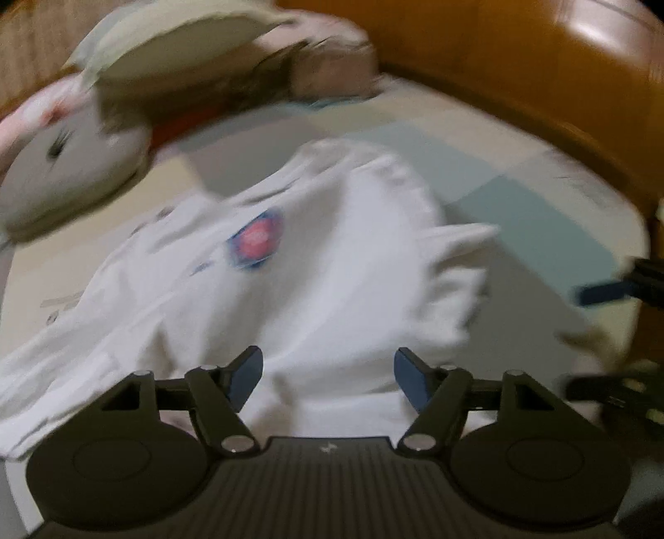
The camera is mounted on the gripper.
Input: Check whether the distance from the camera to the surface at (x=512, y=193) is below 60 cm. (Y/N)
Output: Y
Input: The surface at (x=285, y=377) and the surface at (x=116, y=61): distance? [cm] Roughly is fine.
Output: 53
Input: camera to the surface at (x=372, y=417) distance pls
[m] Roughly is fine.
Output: 0.19
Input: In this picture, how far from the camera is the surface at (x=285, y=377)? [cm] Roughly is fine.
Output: 18
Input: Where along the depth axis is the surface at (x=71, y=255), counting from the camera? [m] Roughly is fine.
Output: 0.30
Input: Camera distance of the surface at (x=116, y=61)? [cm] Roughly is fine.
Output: 31
